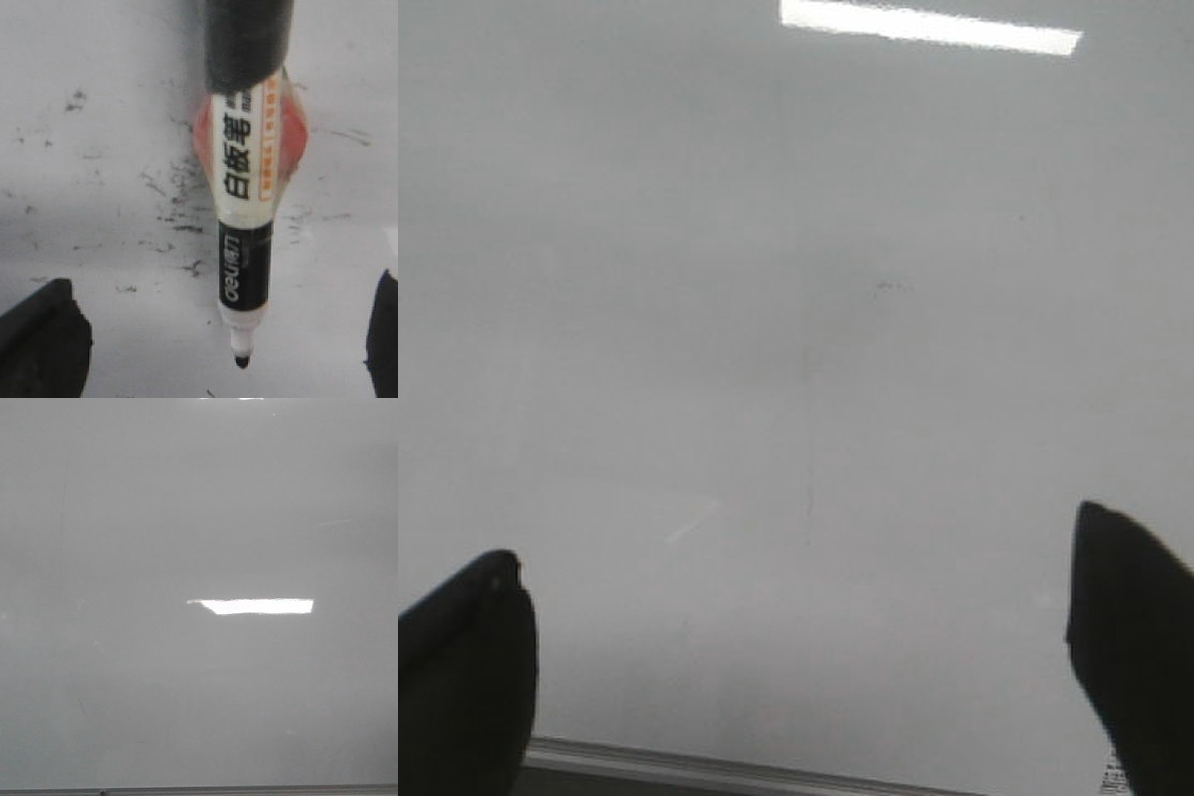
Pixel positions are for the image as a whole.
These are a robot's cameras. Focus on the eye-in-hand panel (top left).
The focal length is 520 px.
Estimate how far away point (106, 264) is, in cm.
17.0
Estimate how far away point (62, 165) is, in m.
0.150
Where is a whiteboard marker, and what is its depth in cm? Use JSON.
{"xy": [242, 214], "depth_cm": 12.6}
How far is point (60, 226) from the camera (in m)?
0.162
